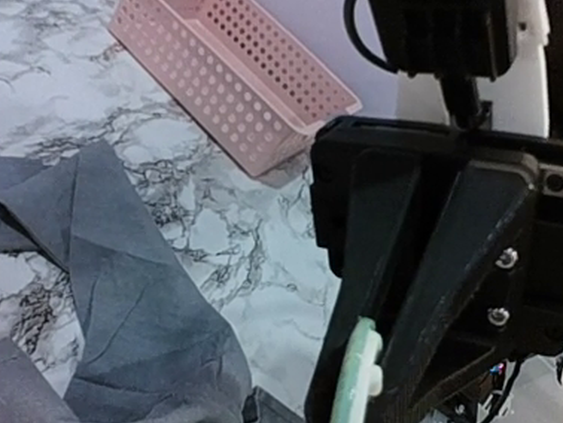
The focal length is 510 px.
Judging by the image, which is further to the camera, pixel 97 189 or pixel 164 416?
pixel 97 189

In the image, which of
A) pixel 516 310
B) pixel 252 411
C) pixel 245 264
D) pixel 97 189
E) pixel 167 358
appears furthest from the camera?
pixel 245 264

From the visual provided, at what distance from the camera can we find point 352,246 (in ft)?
0.414

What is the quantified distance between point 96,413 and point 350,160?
241 mm

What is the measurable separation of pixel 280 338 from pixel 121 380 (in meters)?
0.157

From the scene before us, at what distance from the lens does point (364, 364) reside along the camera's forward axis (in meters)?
0.092

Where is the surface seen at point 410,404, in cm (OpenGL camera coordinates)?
(3.0, -4.6, -11.2)

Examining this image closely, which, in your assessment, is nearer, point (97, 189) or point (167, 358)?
point (167, 358)

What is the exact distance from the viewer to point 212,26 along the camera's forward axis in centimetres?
71.7

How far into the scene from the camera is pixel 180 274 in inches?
14.98

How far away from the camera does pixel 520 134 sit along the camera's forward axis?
0.141 m

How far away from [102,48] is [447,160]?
0.516 meters

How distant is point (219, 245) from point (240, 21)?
1.254ft

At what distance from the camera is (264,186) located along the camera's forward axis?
1.840ft

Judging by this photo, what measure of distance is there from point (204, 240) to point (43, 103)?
0.201 m

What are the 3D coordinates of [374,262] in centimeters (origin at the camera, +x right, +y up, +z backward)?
(2.2, -1.2, -12.0)

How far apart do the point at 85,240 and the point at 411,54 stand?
0.299 metres

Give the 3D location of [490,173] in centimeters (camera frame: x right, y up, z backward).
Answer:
(5.3, 1.0, -12.1)

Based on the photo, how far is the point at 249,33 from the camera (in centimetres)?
69.8

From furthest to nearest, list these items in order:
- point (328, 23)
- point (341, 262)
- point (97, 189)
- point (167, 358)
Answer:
point (328, 23) → point (97, 189) → point (167, 358) → point (341, 262)

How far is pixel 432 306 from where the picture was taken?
0.353 feet

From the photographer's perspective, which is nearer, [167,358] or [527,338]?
[527,338]

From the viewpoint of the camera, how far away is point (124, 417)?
0.299m
